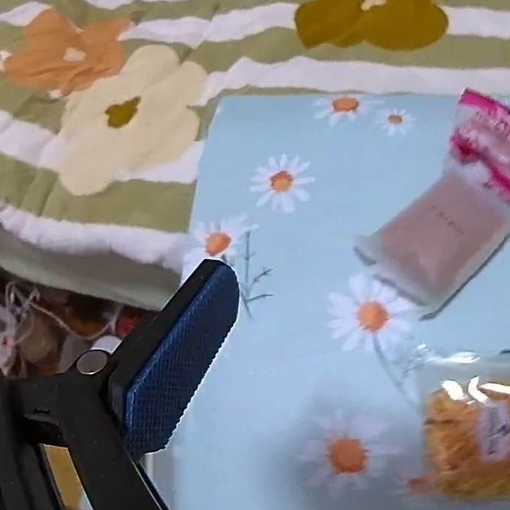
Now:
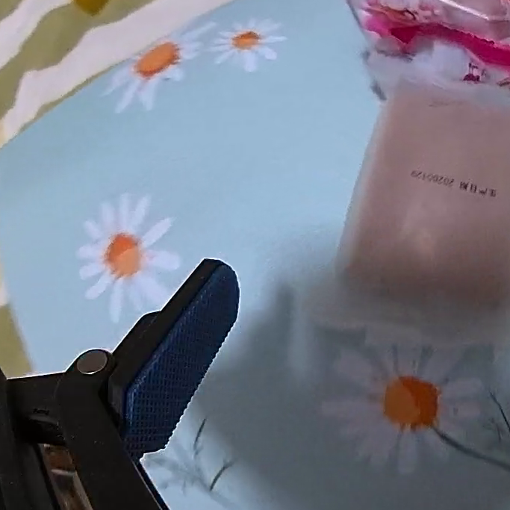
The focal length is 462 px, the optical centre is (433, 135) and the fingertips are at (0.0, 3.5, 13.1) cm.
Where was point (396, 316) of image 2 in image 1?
[392, 266]
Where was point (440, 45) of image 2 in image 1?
[480, 164]
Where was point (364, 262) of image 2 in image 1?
[389, 235]
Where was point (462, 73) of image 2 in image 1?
[482, 181]
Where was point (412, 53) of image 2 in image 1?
[466, 162]
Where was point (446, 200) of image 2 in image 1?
[442, 230]
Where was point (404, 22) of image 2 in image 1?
[466, 145]
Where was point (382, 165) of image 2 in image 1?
[424, 201]
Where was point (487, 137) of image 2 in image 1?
[476, 213]
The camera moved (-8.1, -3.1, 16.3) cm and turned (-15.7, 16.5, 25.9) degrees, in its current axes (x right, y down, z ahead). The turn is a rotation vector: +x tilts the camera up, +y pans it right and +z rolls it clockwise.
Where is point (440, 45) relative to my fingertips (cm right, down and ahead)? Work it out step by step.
Match in image 1: (480, 164)
Lens distortion: small
Corrected for the turn = (480, 164) rotated by (15.7, -16.5, -25.9) degrees = (328, 45)
Shift in x = 328 - 440 = -112 px
Pixels from centre = 328 - 433 = -105 px
Depth = (focal length × move right - pixels from centre × move ahead) / shift = (462 × (-8.1) - (-105) × 16.3) / (-112) = (-3742.2 - (-1711.5)) / (-112) = -2030.7 / (-112) = 18.1 cm
Right of the camera = (x - centre x) × depth / focal length = (440 - 433) × 18.1 / 462 = 0.3 cm
Down from the camera = (y - centre y) × depth / focal length = (45 - 135) × 18.1 / 462 = -3.5 cm
From the fingertips = (right, down, depth) - fingertips = (0.3, -3.5, 18.1) - (0.0, 3.5, 13.1) = (0.3, -7.0, 5.0) cm
Between the fingers? no
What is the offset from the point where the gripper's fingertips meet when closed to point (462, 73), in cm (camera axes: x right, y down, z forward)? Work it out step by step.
Match in image 1: (482, 181)
Lens distortion: small
Corrected for the turn = (482, 181) rotated by (15.7, -16.5, -25.9) degrees = (338, 60)
Shift in x = 338 - 462 = -124 px
Pixels from centre = 338 - 433 = -95 px
Depth = (focal length × move right - pixels from centre × move ahead) / shift = (462 × (-8.1) - (-95) × 16.3) / (-124) = (-3742.2 - (-1548.5)) / (-124) = -2193.7 / (-124) = 17.7 cm
Right of the camera = (x - centre x) × depth / focal length = (462 - 433) × 17.7 / 462 = 1.1 cm
Down from the camera = (y - centre y) × depth / focal length = (73 - 135) × 17.7 / 462 = -2.4 cm
From the fingertips = (right, down, depth) - fingertips = (1.1, -2.4, 17.7) - (0.0, 3.5, 13.1) = (1.1, -5.9, 4.6) cm
Between the fingers? no
